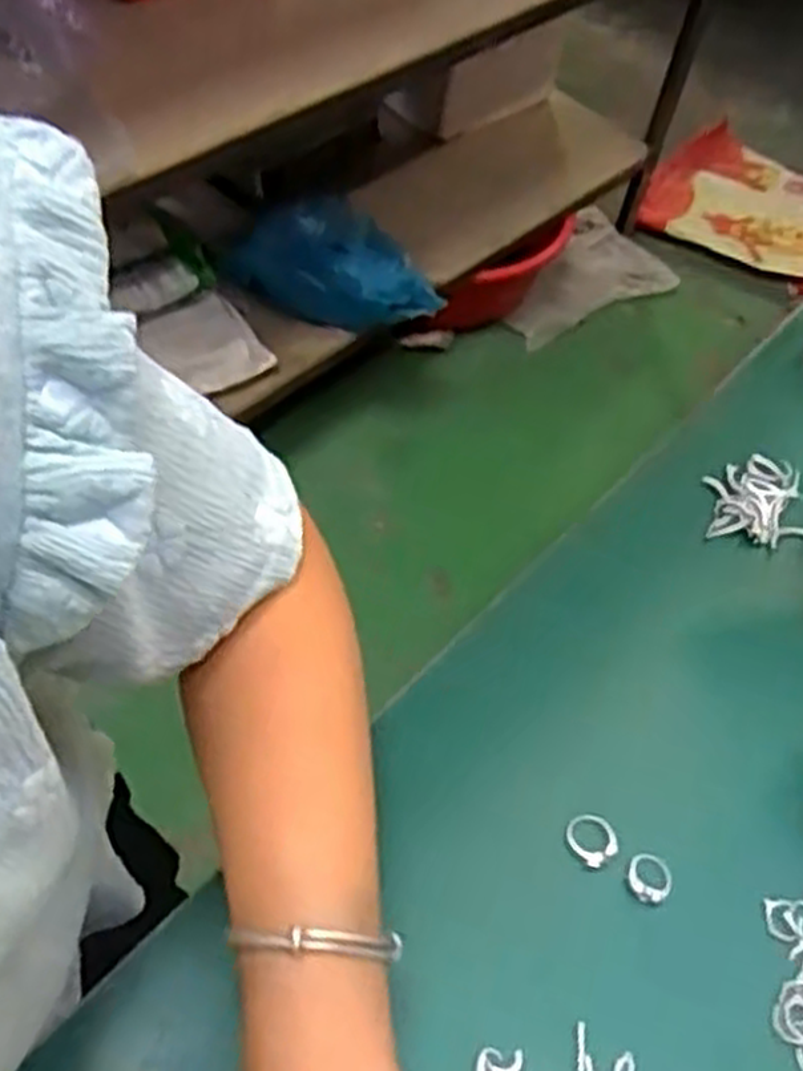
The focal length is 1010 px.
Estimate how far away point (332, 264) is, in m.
1.343
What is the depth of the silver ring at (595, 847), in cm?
45.2
